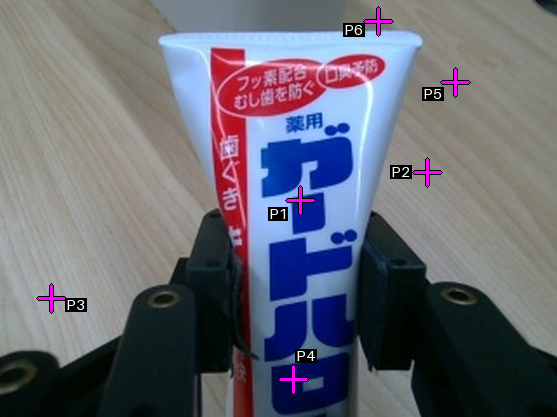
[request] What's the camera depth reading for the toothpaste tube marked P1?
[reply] The camera sees the toothpaste tube marked P1 at a depth of 0.077m.
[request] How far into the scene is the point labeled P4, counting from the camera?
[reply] The point labeled P4 lies at roughly 0.084m from the camera.
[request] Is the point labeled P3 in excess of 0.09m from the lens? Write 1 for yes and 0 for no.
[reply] 1
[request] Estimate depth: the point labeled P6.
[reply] The camera sees the point labeled P6 at a depth of 0.259m.
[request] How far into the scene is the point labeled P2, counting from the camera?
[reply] The distance from the camera to the point labeled P2 is 0.207m.
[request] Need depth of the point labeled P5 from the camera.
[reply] The point labeled P5 is at a depth of 0.238m.
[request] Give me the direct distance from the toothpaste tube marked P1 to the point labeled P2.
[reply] The segment joining the toothpaste tube marked P1 and the point labeled P2 has a length of 0.151m.
